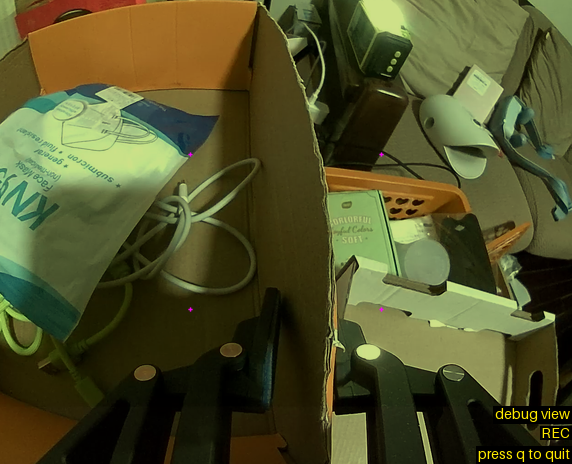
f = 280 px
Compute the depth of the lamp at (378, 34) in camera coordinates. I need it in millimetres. 289mm
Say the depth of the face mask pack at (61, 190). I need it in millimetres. 124mm
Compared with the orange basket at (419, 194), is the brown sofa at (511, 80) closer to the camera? no
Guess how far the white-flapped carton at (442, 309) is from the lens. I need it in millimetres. 209mm
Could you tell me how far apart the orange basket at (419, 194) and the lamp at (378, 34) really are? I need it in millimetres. 221mm
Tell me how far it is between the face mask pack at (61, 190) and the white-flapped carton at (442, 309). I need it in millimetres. 290mm
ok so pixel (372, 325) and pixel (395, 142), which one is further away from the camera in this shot pixel (395, 142)
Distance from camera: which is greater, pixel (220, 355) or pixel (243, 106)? pixel (243, 106)
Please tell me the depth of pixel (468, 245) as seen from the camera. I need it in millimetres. 285mm
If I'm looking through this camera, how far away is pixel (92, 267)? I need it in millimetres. 112mm
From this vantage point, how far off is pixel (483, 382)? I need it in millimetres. 202mm
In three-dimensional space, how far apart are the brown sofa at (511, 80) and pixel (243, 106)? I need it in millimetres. 1029mm
